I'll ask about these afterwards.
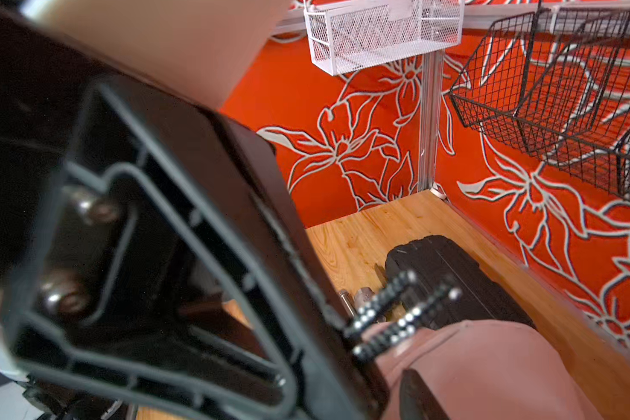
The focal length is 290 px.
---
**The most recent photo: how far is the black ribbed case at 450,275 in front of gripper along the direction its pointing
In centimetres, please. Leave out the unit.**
33.5

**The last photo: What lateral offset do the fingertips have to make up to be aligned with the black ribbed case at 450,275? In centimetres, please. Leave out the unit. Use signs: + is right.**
+18.0

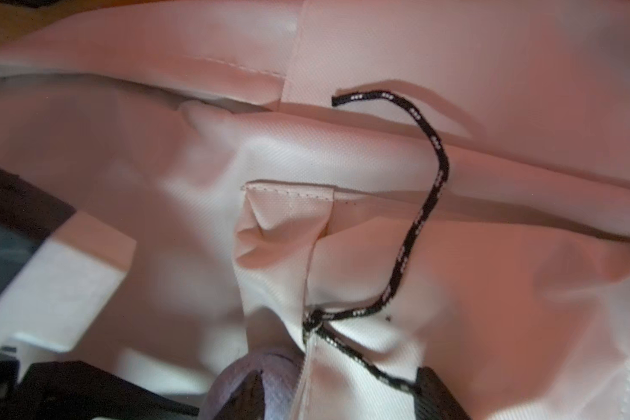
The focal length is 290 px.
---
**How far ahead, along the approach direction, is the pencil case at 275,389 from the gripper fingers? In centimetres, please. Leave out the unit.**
1.1

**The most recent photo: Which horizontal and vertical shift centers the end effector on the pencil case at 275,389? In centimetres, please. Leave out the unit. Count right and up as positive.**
(-2.7, -1.7)

